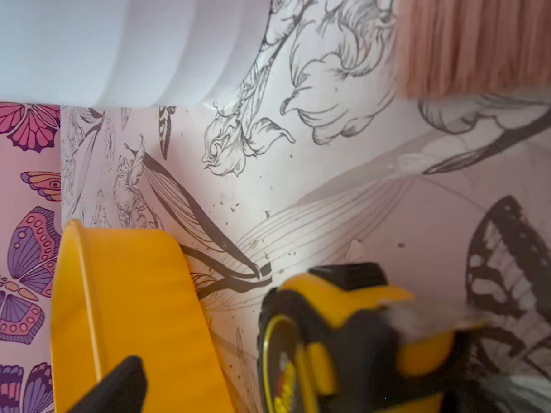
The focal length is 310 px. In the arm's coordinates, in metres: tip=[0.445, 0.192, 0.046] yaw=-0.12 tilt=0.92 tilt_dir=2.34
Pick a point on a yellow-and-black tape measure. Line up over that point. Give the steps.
Yellow-and-black tape measure: pixel (325, 357)
Where the gripper would land: (284, 374)
Error right in the picture ~ 0.024 m
Error up in the picture ~ 0.014 m
Picture right, in the arm's axes = (cos(yaw), sin(yaw)) = (cos(-0.12), sin(-0.12)) = (0.993, -0.120)
Picture up, in the arm's axes = (-sin(yaw), cos(yaw)) = (0.120, 0.993)
Move = error right * picture right + error up * picture up = 0.024 * (0.993, -0.120) + 0.014 * (0.120, 0.993) = (0.026, 0.011) m
Target = tip + move = (0.445, 0.192) + (0.026, 0.011) = (0.471, 0.203) m
Distance to move = sqrt(0.026**2 + 0.011**2) = 0.028 m
Already lined up (within 0.02 m)? 0.028 >= 0.02, so no
